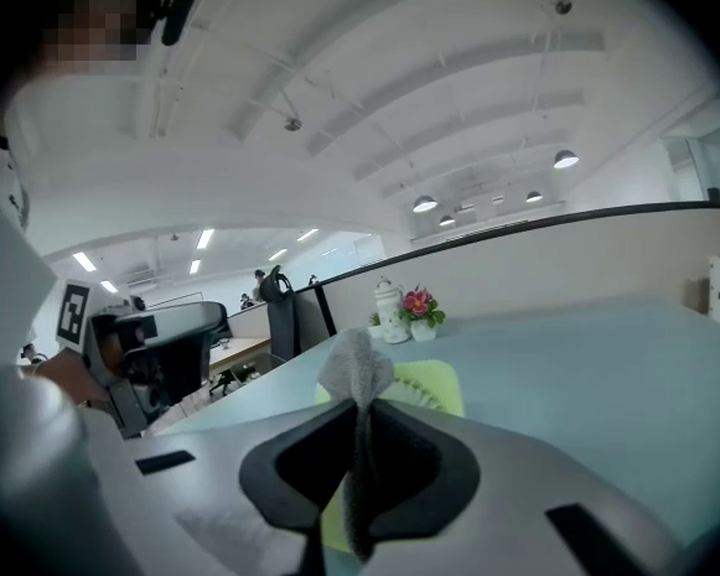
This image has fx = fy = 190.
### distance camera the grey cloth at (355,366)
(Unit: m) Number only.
0.107

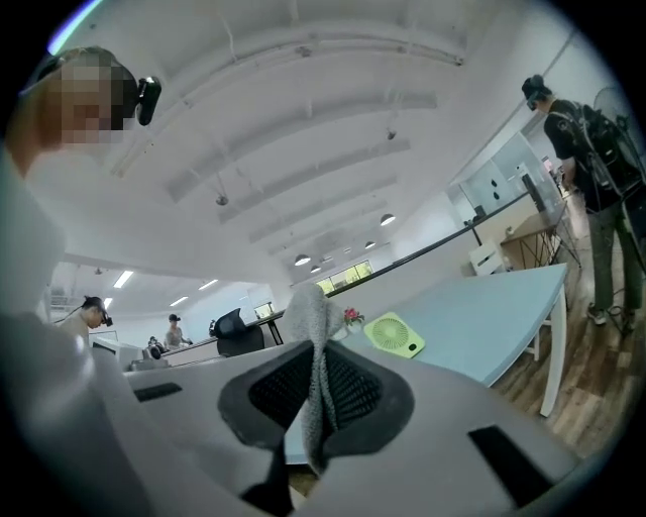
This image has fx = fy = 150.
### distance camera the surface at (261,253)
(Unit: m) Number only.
5.292

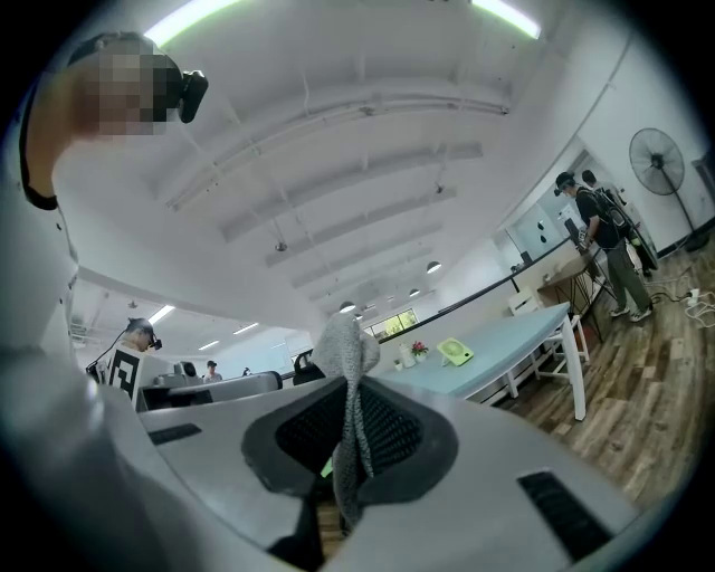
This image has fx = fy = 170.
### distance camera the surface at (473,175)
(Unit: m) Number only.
3.408

